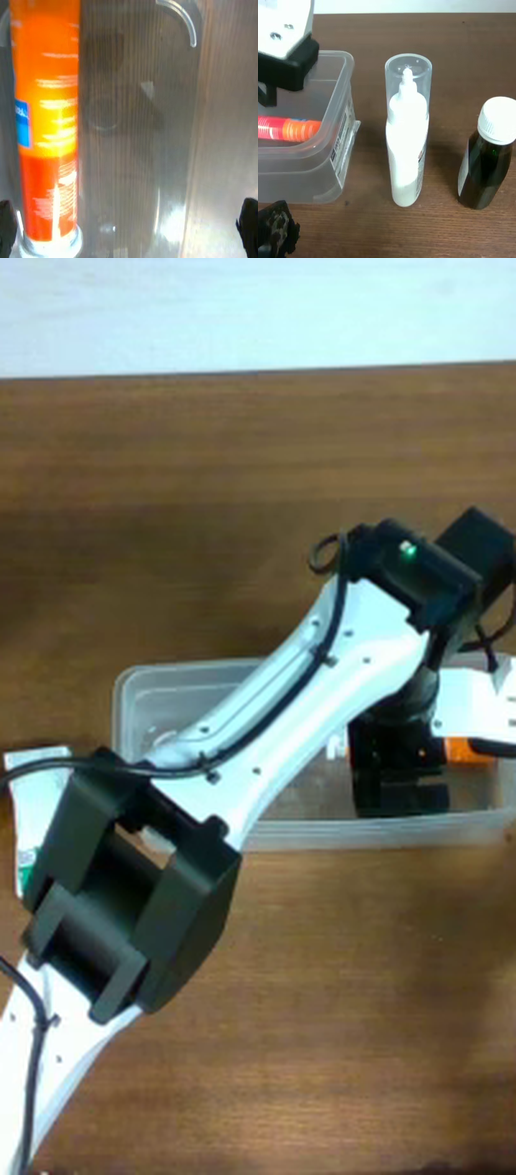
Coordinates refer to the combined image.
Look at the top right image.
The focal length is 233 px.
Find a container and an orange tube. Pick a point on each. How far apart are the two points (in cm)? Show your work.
Container: pixel (259, 182), depth ≈ 18.7 cm
Orange tube: pixel (275, 129), depth ≈ 26.3 cm
Gap across the image ≈ 5.2 cm
Depth gap = 26.3 - 18.7 = 7.6 cm
Distance = √(gap across the image² + depth gap²) = √(5.2² + 7.6²) = 9.2 cm
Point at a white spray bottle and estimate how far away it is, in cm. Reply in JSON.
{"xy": [407, 155], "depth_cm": 16.9}
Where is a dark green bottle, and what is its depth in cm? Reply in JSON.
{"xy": [488, 164], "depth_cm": 17.7}
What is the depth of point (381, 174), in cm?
25.5
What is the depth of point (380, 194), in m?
0.238
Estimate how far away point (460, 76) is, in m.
0.379
